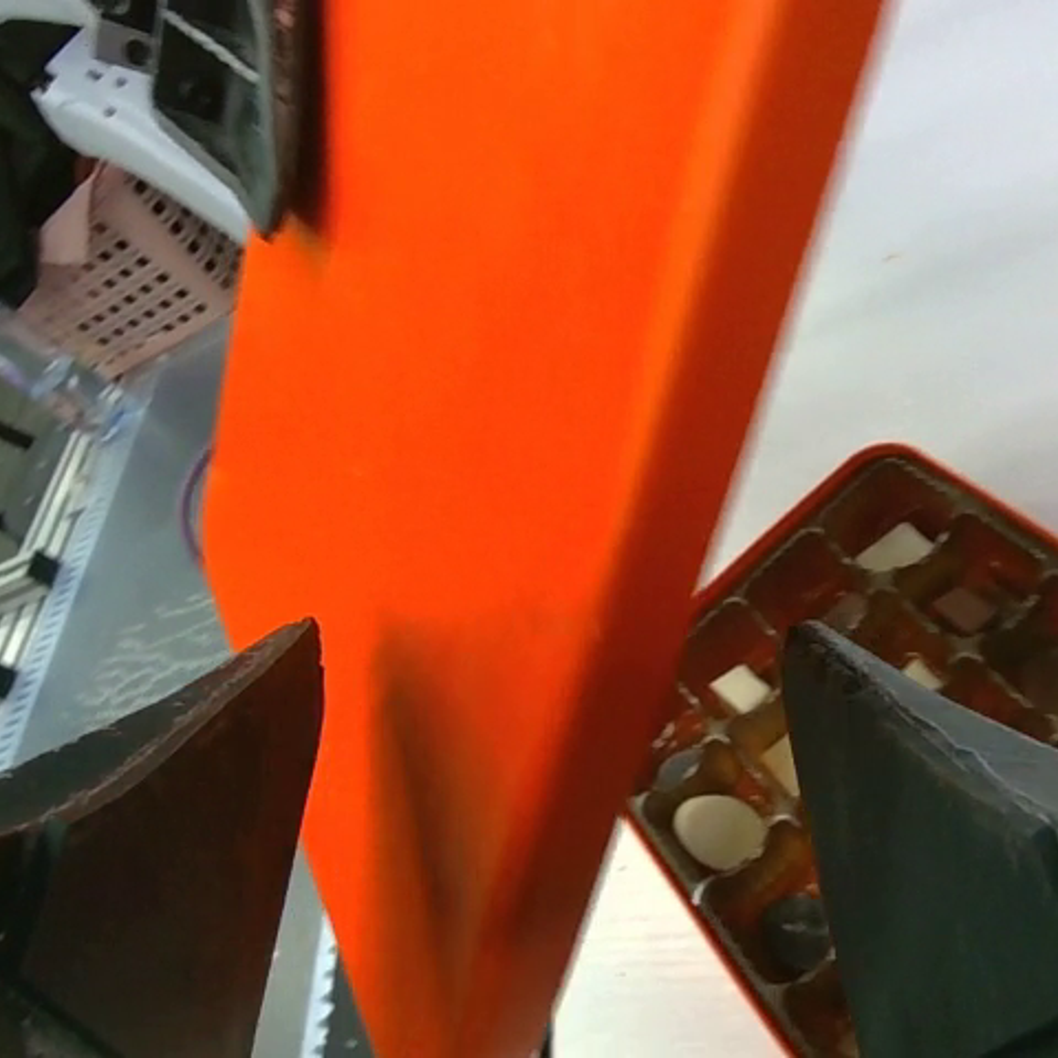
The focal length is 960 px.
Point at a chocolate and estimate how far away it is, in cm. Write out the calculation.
Pixel: (794, 926)
Endpoints: (784, 897), (808, 971)
Size in pixels = sqrt((808 - 784)^2 + (971 - 897)^2) = 78 px
True size ≈ 2.7 cm
Distance from the camera = focal length * true size / size in pixels = 960 * 2.7 / 78 = 33.2 cm
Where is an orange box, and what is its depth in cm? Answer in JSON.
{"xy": [1041, 596], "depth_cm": 33.6}
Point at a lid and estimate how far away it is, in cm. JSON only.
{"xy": [514, 303], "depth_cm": 11.4}
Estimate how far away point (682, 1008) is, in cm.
36.4
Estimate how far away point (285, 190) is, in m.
0.193
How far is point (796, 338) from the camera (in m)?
0.526
